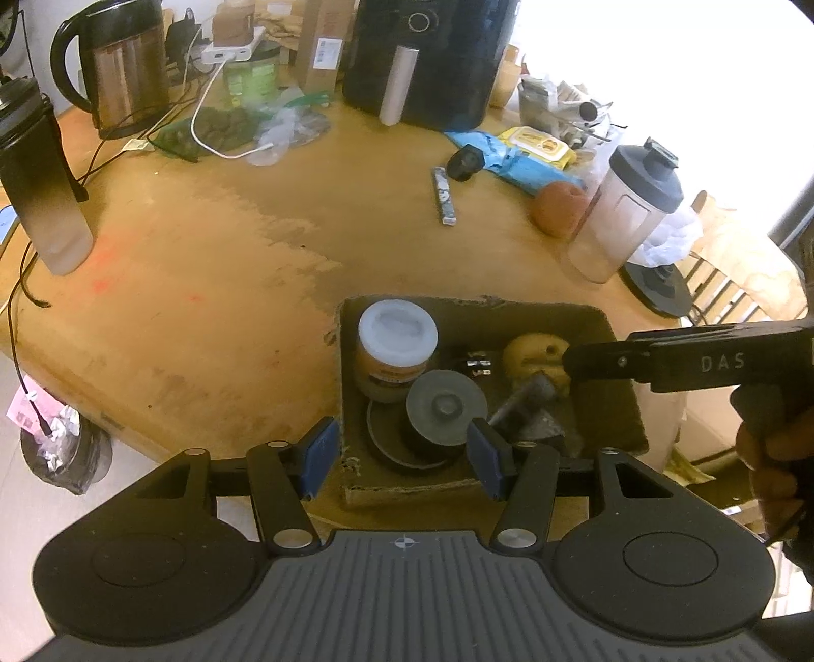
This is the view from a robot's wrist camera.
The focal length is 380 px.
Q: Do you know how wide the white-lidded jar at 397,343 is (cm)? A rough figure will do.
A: 5 centimeters
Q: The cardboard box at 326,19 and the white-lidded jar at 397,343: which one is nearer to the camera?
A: The white-lidded jar
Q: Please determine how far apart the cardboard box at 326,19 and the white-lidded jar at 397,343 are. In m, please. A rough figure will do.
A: 0.57 meters
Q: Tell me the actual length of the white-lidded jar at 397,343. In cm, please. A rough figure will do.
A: 8 centimeters
